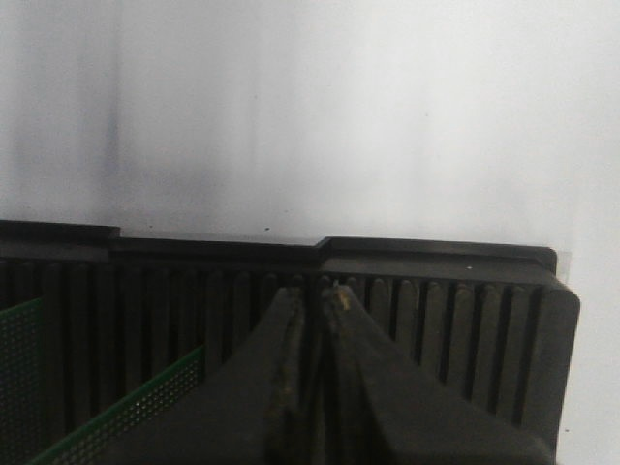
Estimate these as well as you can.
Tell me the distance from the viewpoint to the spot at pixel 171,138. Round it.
That's 20 centimeters.
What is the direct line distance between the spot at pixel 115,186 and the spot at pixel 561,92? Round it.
Just about 19 centimeters.
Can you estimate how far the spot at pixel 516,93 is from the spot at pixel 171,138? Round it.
The distance is about 14 centimeters.
